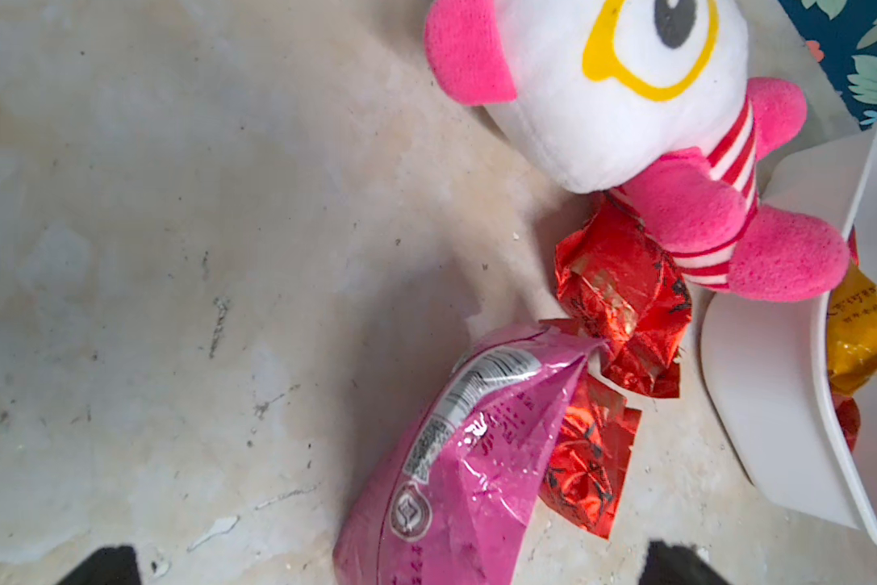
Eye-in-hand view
1. Of the two sideways gaps around the yellow tea bag at pixel [875, 339], is the gap to the left border the smaller one?
no
2. To bring the plush doll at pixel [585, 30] within the gripper's grasp, should the gripper travel toward the camera image's left side?
no
3. Would someone who claims the plush doll lies left of the image centre be mistaken?
yes
